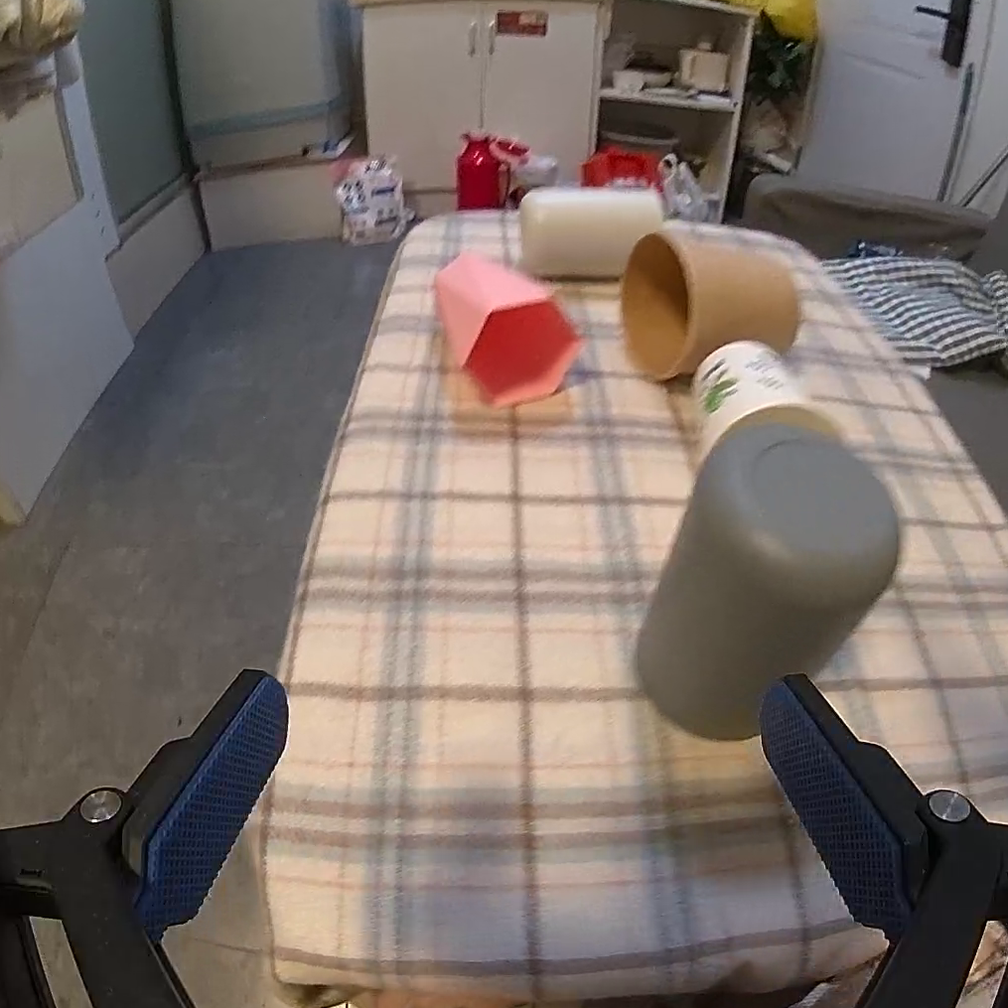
(1) Hey, how wide's the pink hexagonal cup at <508, 332>? Report lengths in inches.
Solution: I'd estimate 2.4 inches.
(2) Need the farther of the brown paper cup at <696, 292> and the white printed cup at <741, 385> from the camera.
Solution: The brown paper cup sits farther back.
